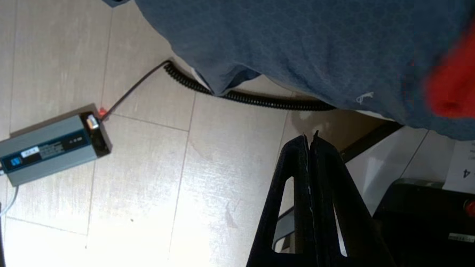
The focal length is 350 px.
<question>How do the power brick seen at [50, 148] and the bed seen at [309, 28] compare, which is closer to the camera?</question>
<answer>the bed</answer>
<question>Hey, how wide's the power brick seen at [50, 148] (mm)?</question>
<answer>~114 millimetres</answer>
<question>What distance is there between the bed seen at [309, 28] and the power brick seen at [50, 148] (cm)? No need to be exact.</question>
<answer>~75 centimetres</answer>
